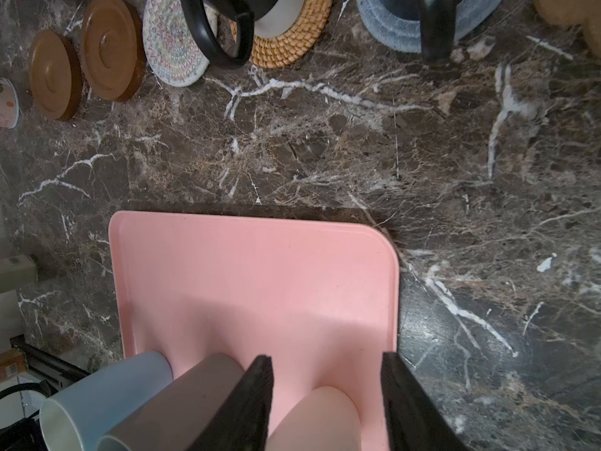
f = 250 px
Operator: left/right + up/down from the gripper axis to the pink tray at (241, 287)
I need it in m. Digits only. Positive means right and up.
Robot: [-0.093, -0.097]
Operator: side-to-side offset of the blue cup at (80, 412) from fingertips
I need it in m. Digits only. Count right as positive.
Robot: -0.247
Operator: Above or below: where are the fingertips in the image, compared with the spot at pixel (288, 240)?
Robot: below
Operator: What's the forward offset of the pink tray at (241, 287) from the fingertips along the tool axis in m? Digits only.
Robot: 0.160
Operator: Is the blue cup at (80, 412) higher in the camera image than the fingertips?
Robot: no
